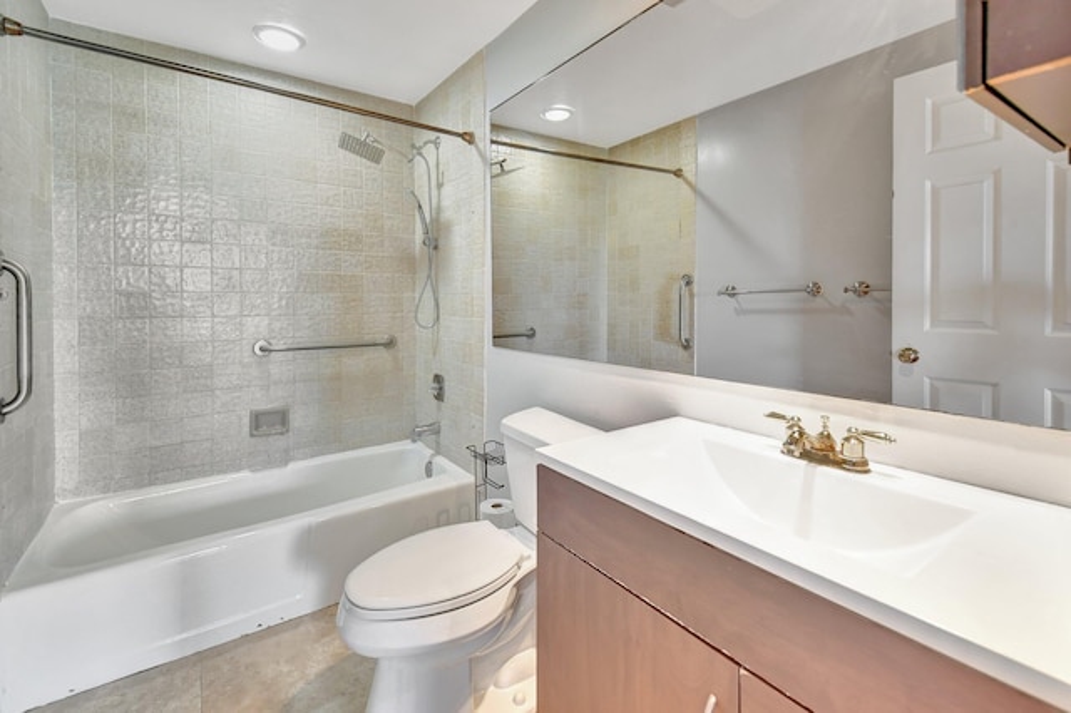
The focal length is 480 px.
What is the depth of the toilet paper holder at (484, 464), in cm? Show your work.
Edge pixels: (473, 444), (487, 497)
True size ≈ 25.1 cm
Apparent size = sqrt((487 - 473)^2 + (497 - 444)^2) = 55 px
Depth = focal length * true size / apparent size = 480 * 25.1 / 55 = 219.1 cm
